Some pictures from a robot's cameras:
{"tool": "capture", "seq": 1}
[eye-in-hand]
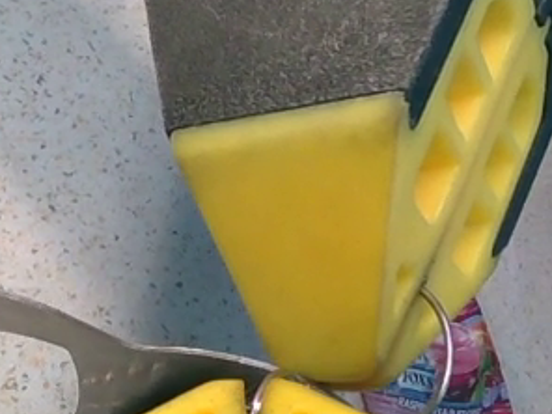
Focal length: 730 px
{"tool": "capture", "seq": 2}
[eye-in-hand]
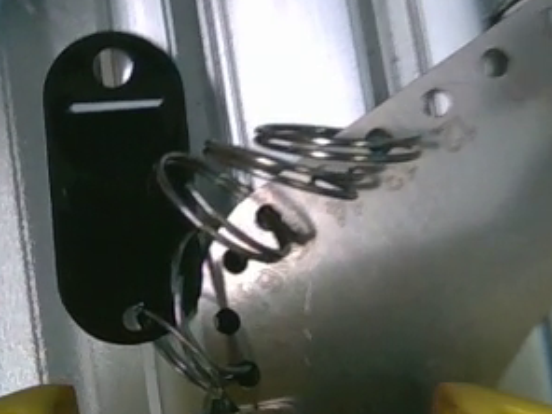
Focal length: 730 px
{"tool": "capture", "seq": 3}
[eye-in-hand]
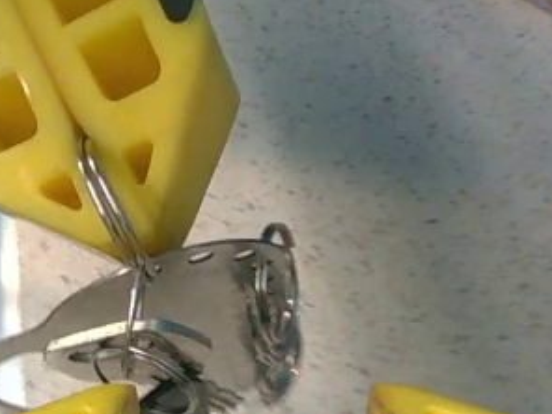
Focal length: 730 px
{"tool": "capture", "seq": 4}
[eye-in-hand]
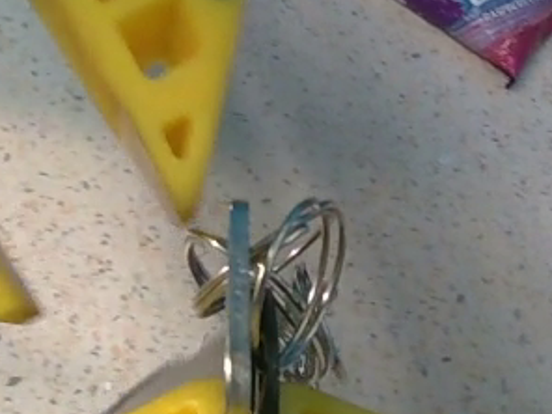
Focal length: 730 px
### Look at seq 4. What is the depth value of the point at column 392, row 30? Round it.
It's roughly 40 cm from the lens.

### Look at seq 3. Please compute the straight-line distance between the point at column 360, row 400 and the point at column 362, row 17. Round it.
Just about 21 cm.

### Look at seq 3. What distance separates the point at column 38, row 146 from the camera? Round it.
11 cm, roughly.

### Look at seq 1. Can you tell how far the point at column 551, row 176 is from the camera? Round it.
Approximately 72 cm.

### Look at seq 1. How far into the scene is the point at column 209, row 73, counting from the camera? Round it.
I'd say 10 cm.

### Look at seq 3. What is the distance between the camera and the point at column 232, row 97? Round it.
I'd say 12 cm.

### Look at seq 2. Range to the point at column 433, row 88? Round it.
Roughly 11 cm from the viewpoint.

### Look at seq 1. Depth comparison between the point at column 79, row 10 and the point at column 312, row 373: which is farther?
That would be the point at column 79, row 10.

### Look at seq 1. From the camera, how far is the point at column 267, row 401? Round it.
Looks like 9 cm.

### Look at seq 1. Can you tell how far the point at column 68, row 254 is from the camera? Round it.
Close to 33 cm.

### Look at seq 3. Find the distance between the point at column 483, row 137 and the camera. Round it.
The depth is 36 cm.

